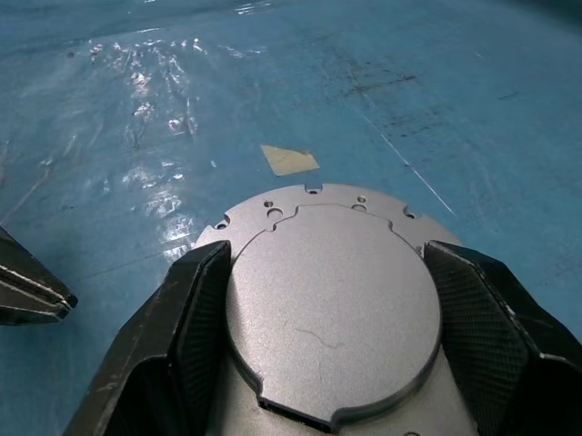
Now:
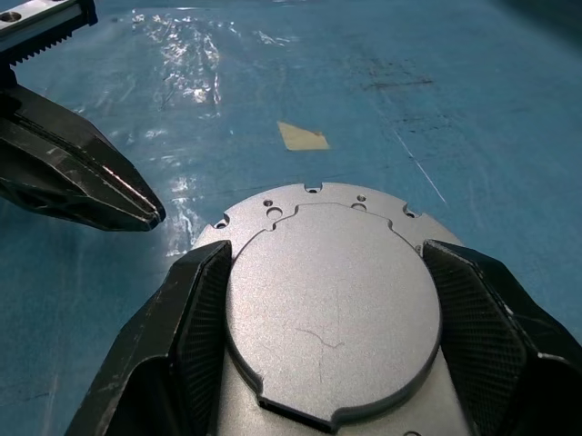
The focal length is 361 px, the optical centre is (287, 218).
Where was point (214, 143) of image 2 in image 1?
[196, 179]
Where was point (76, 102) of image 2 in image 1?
[42, 152]
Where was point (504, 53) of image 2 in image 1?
[481, 35]
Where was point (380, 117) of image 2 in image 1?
[367, 124]
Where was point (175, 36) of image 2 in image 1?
[139, 63]
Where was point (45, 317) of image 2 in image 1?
[38, 416]
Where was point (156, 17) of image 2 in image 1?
[115, 45]
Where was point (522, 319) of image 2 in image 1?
on the gripper
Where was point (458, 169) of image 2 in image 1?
[458, 171]
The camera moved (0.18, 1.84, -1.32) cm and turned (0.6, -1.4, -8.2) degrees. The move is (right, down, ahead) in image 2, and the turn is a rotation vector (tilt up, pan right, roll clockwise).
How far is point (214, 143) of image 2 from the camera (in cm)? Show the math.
In image 1: (196, 179)
Lens distortion: small
Corrected for the turn = (196, 179) rotated by (-0.6, 1.4, 8.2) degrees = (212, 171)
Shift in y = 171 − 143 = 28 px
Pixels from centre = 171 − 218 = -47 px
Depth = (focal length × move down − pixels from centre × move ahead) ÷ shift = (361 × 1.84 − (-47) × (-1.32)) ÷ 28 = (664.24 − 62.04) ÷ 28 = 602.2 ÷ 28 = 21.5 cm
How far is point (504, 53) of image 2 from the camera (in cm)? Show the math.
In image 1: (481, 35)
Lens distortion: small
Corrected for the turn = (481, 35) rotated by (-0.6, 1.4, 8.2) degrees = (516, 68)
Shift in y = 68 − 53 = 15 px
Pixels from centre = 68 − 218 = -150 px
Depth = (focal length × move down − pixels from centre × move ahead) ÷ shift = (361 × 1.84 − (-150) × (-1.32)) ÷ 15 = (664.24 − 198) ÷ 15 = 466.24 ÷ 15 = 31.1 cm
